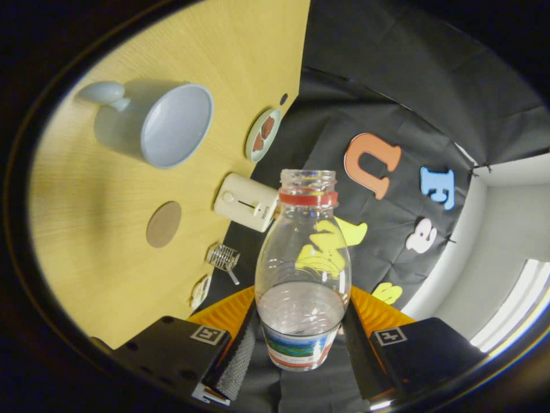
Does the spot at pixel (306, 263) fall at a range of less than 0.06 m from the camera?
A) No B) Yes
Answer: A)
If I'm looking through this camera, how far away is the spot at pixel (412, 253)?
A) 1.581 m B) 0.896 m
Answer: B)
Can you see whether the round brown coaster seen at (164, 225) or the cream toaster-like box seen at (246, 201) is farther from the camera?
A) the round brown coaster B) the cream toaster-like box
Answer: B)
